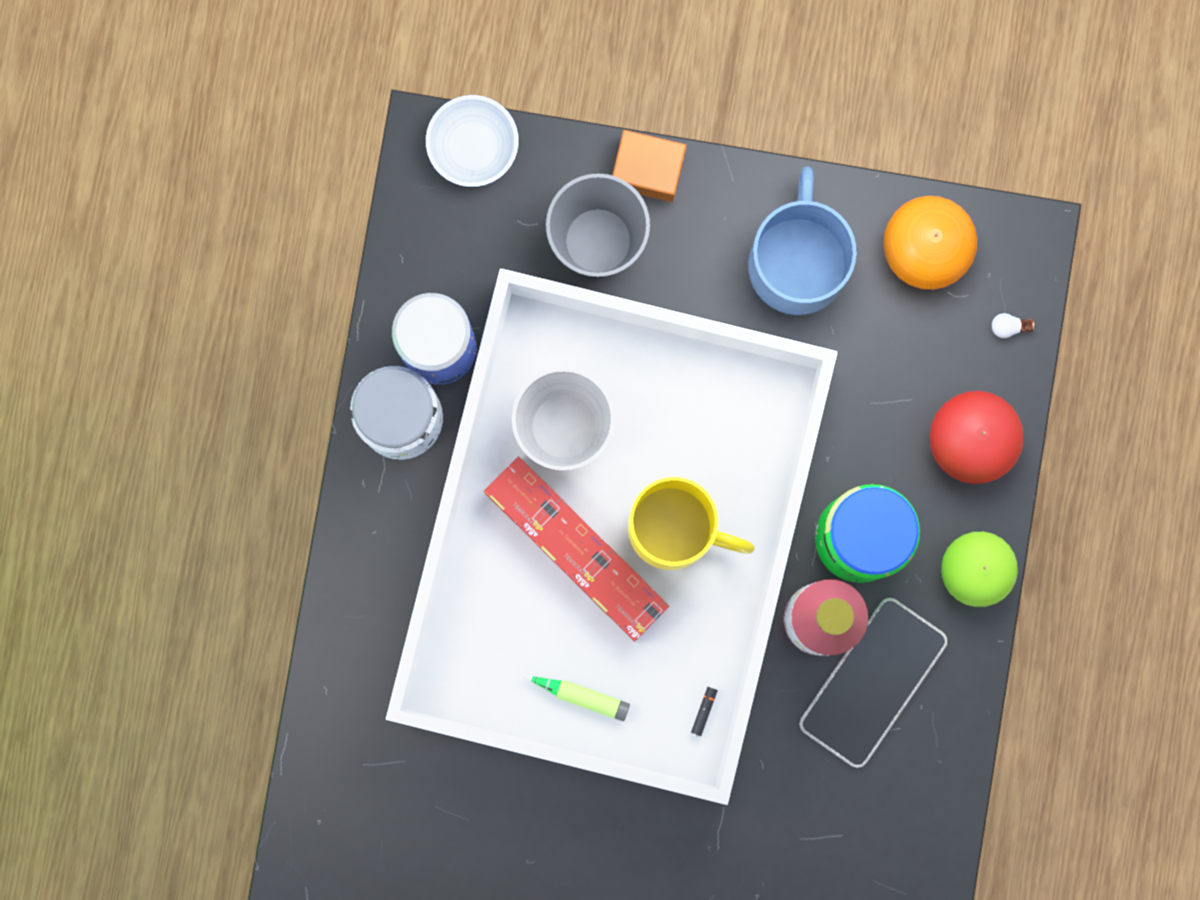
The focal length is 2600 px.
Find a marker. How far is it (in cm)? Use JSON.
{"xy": [583, 697], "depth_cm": 227.5}
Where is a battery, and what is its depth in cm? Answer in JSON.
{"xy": [704, 711], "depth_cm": 228.0}
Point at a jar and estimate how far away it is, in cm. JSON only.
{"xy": [867, 534], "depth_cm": 217.3}
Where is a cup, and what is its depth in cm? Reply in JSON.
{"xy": [597, 224], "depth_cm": 232.5}
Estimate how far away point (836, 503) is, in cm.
219.4
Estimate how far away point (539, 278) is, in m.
2.249
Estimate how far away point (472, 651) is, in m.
2.295
